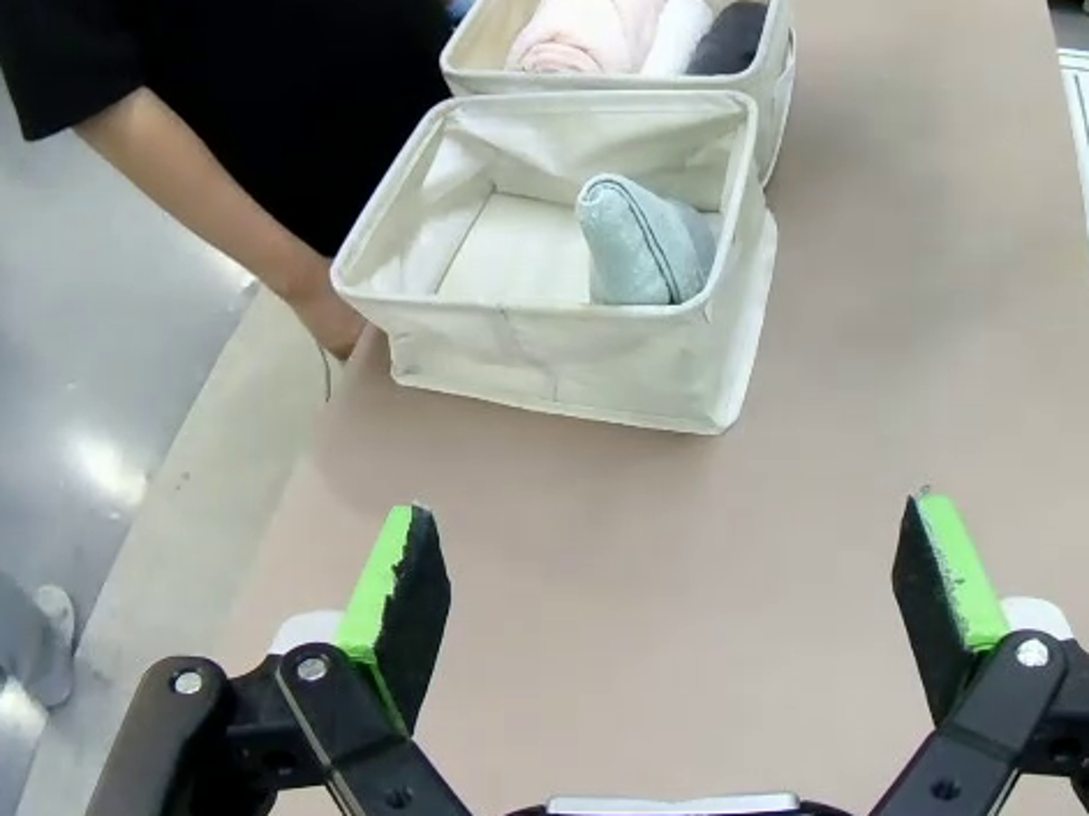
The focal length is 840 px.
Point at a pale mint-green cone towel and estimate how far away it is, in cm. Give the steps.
Location: (648, 241)
Endpoints: (646, 190), (646, 303)
Span in pixels = 303 - 190 = 113 px
True span: about 7.1 cm
Depth = focal length * true span / span in pixels = 840 * 7.1 / 113 = 52.8 cm
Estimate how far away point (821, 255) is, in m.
0.672
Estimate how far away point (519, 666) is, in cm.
49.7
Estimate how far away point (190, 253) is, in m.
2.184
